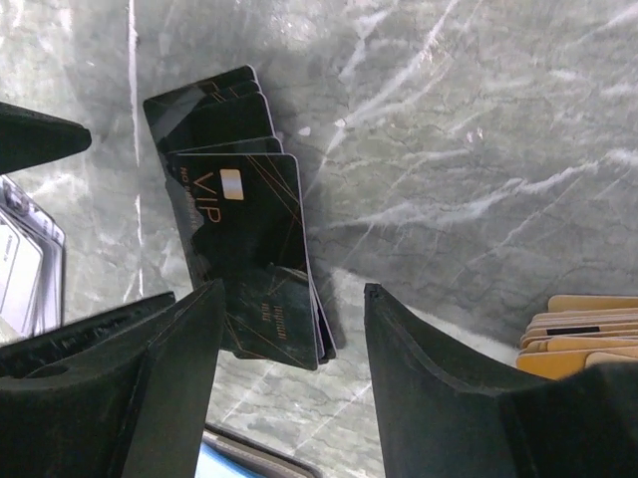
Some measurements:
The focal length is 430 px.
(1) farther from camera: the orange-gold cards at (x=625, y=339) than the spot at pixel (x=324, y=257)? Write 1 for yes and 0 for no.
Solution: 0
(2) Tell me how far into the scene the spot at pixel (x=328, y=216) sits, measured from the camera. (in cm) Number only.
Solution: 15.4
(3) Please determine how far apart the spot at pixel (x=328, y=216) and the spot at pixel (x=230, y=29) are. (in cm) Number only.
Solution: 7.2
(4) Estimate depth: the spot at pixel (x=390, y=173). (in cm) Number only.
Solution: 13.9
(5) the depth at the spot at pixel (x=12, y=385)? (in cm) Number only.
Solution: 6.0
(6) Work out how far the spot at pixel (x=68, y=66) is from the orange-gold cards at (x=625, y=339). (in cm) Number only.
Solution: 22.6
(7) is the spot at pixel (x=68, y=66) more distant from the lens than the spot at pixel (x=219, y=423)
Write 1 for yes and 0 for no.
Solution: 0
